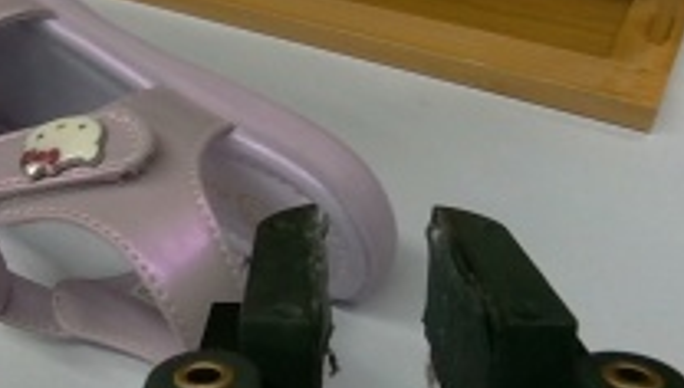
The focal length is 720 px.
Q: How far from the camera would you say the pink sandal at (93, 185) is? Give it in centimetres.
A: Its depth is about 13.3 centimetres.
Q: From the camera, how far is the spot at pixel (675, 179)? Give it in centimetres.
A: Somewhere near 21.2 centimetres.
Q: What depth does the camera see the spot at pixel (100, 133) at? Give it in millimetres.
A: Roughly 135 millimetres.
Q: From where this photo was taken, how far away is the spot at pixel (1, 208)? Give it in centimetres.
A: It's 13.4 centimetres away.
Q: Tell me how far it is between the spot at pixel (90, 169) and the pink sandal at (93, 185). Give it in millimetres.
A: I'd say 3 millimetres.
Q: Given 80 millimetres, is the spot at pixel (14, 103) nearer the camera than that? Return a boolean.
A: False
